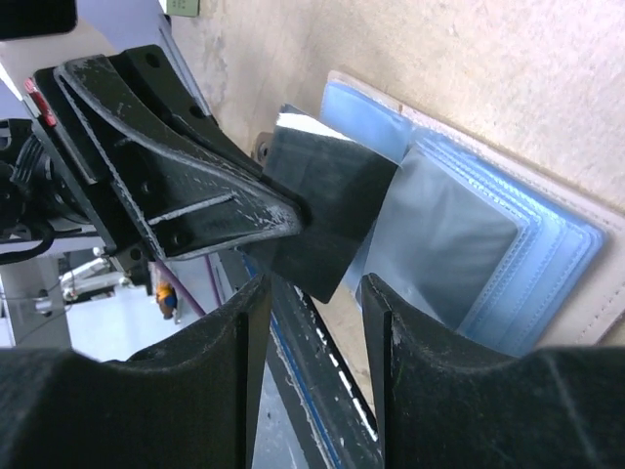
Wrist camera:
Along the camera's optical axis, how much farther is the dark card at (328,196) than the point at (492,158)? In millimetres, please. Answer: My estimate is 34 millimeters.
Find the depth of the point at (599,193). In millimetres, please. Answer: The camera is 102 millimeters from the point at (599,193).
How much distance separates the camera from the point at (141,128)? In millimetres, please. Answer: The point at (141,128) sits about 166 millimeters away.
